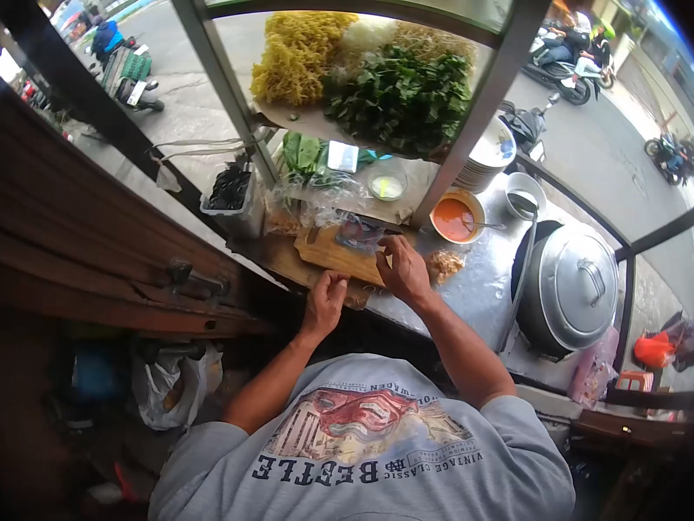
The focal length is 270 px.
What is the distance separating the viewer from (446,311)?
44.0 cm

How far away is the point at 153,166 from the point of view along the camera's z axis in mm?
332

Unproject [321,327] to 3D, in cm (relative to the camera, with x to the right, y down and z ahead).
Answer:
(-4.6, 12.0, 46.9)

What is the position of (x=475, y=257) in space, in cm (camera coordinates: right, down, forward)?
(34.1, -0.5, 64.9)

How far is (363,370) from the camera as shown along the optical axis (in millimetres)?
452

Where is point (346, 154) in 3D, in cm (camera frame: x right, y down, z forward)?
(0.1, -26.5, 63.3)

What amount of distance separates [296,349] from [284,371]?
0.154 ft

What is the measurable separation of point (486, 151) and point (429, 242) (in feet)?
0.948

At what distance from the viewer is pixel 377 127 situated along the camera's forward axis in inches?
14.58

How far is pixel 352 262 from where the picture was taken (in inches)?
24.47

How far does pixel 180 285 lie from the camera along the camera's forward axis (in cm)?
33.3

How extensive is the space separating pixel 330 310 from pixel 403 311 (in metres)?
0.222

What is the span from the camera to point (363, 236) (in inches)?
24.89

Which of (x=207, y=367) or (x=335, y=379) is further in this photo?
(x=207, y=367)

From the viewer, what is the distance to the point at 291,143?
622 mm

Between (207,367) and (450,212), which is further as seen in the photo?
(450,212)

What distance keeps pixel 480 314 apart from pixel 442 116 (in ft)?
1.585

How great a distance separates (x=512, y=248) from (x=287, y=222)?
62.3cm

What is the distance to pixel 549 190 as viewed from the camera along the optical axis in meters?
2.044

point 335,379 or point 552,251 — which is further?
point 552,251

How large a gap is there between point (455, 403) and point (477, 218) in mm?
452
